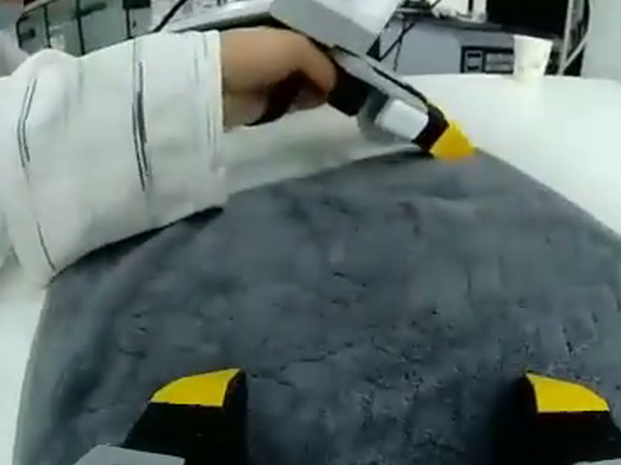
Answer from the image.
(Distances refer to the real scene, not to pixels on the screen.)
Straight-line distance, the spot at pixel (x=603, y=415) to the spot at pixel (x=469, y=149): 229 mm.
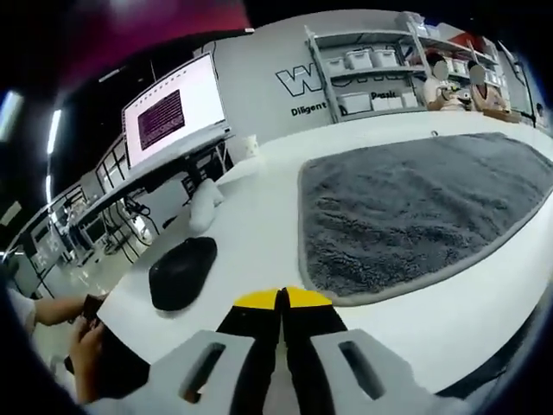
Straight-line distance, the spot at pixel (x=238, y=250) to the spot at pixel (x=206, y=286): 56 mm.
